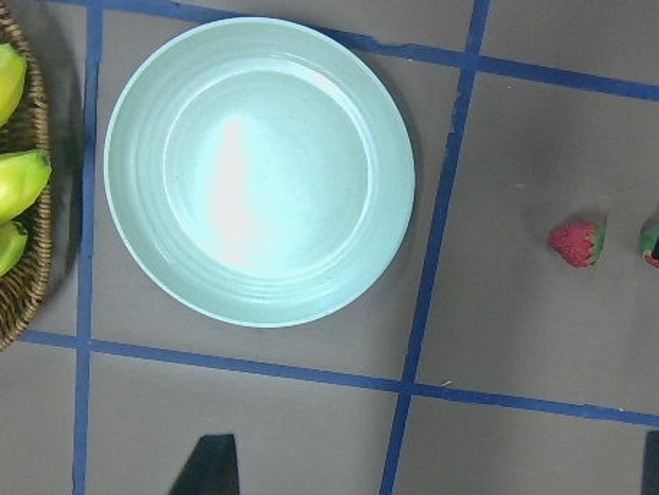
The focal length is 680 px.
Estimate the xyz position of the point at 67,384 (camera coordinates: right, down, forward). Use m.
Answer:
(-0.192, 0.101, 0.511)

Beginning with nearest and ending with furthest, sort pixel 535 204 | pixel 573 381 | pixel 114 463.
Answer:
pixel 535 204 → pixel 573 381 → pixel 114 463

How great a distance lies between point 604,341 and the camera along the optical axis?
1.566 feet

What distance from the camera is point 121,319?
0.494 metres

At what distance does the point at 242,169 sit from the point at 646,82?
270 millimetres

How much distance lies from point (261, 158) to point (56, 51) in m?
0.142

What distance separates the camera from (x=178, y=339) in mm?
496

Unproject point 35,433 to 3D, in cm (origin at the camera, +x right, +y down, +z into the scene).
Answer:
(-22.1, 14.1, 52.4)

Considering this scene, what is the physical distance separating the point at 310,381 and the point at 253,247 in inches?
4.38

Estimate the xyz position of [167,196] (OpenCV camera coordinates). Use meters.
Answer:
(-0.106, -0.033, 0.458)

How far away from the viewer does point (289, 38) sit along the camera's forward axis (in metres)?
0.419

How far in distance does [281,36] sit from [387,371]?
0.242m

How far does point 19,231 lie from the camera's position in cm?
43.7

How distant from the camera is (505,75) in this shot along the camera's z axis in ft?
1.425

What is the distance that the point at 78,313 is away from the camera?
0.495 meters

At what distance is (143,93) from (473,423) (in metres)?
0.327

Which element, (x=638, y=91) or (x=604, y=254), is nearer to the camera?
(x=638, y=91)

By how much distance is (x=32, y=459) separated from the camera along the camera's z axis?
530mm

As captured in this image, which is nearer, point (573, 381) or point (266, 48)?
point (266, 48)

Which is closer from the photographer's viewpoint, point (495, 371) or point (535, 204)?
point (535, 204)

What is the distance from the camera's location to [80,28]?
0.443m

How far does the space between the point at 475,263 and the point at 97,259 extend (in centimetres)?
26.2

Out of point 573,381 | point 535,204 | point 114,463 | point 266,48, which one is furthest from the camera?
point 114,463
